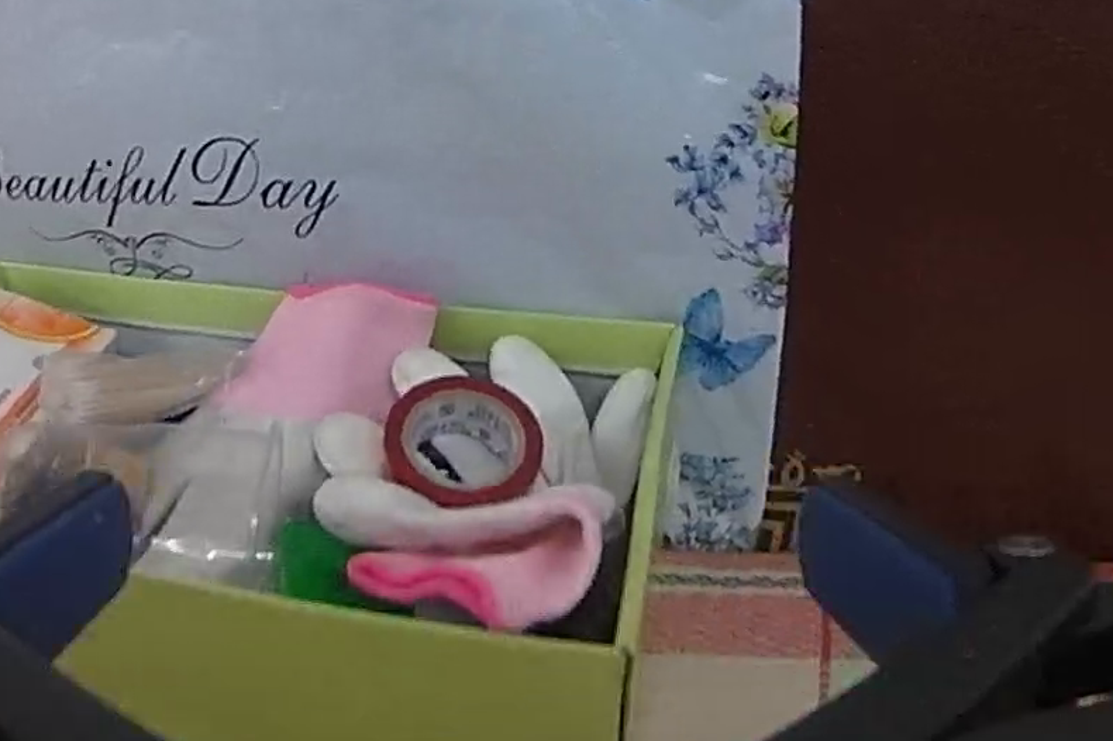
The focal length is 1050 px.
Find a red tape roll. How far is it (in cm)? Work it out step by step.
Location: (454, 410)
Opposite edges: (383, 442), (543, 442)
Span in the image = 543 - 383 = 160 px
Physical span ≈ 4.6 cm
Depth = focal length * physical span / span in the image = 1050 * 4.6 / 160 = 30.2 cm
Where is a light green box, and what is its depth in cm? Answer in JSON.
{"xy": [243, 678], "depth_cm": 23.5}
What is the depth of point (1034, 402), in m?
0.330
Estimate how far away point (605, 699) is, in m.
0.210
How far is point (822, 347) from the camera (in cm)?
34.3
